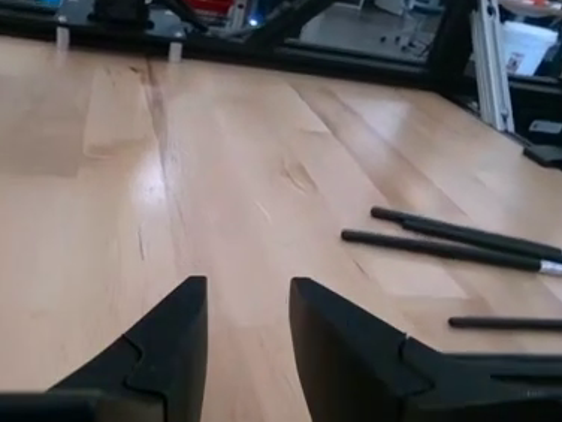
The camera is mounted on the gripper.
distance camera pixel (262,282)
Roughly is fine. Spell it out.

twenty centimetres

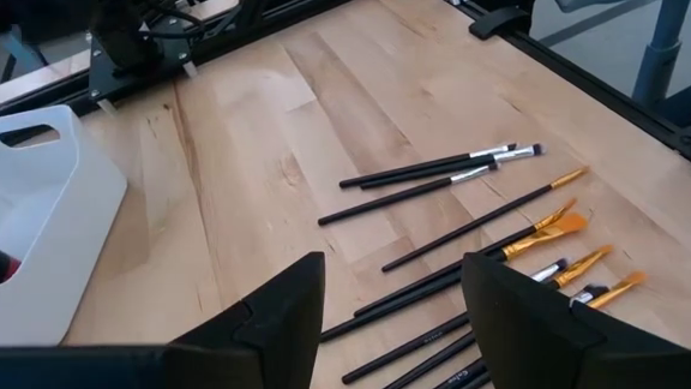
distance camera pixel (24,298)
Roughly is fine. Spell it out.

twenty-five centimetres

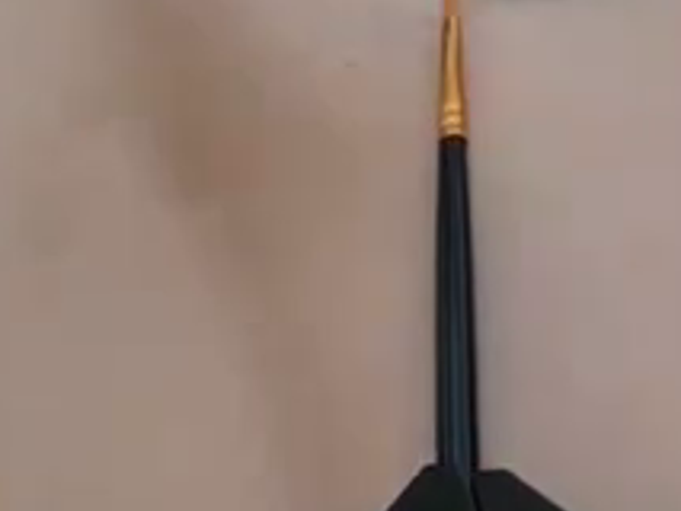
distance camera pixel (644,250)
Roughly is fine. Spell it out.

thirteen centimetres

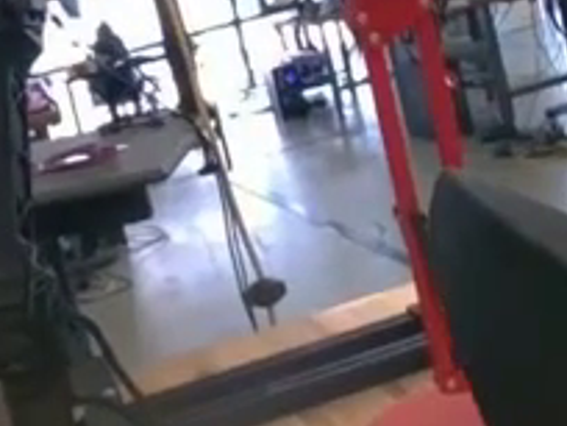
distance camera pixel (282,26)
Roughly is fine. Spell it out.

five hundred thirty-seven centimetres

